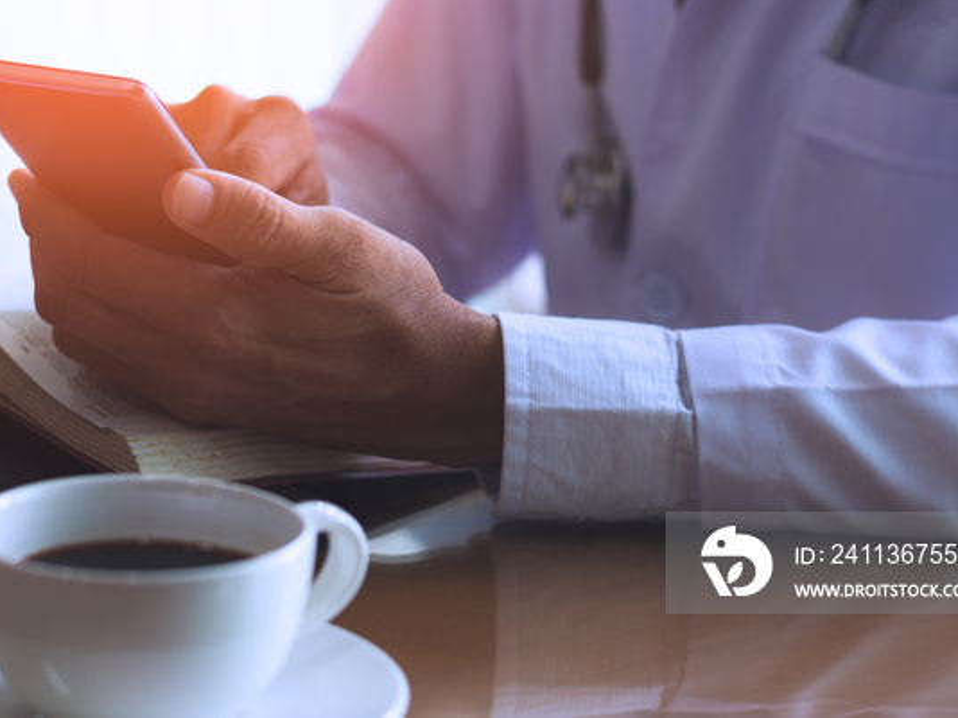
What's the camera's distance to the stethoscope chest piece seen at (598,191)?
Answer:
45.7 inches from the camera.
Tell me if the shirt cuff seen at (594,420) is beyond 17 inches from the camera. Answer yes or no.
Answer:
Yes.
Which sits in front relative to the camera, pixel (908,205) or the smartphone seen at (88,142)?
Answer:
The smartphone seen at (88,142) is in front.
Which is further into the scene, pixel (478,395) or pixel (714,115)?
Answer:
Pixel (714,115), I'd say.
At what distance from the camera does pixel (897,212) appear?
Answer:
Pixel (897,212) sits about 39.8 inches away.
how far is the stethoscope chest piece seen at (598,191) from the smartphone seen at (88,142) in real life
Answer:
19.3 inches
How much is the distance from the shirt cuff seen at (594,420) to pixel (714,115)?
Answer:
approx 14.2 inches
